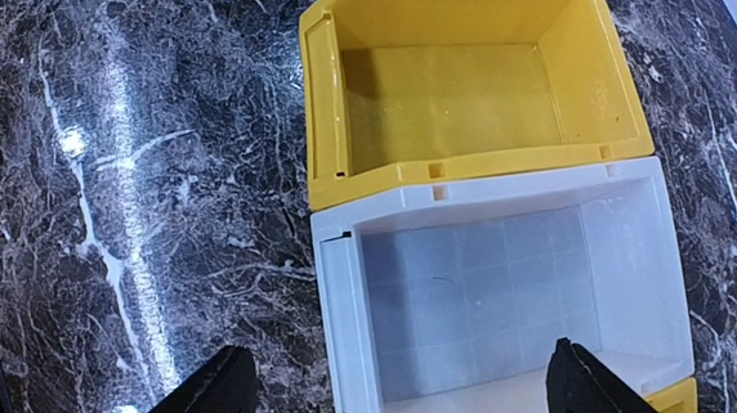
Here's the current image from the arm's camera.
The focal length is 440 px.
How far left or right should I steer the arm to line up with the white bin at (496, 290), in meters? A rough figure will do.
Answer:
In the left-right direction, the white bin at (496, 290) is displaced from the claw by 0.06 meters right.
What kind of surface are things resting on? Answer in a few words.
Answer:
A dark, marble-patterned surface
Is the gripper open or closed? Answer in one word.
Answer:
Open
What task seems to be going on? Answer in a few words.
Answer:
Possibly handling or sorting into bins
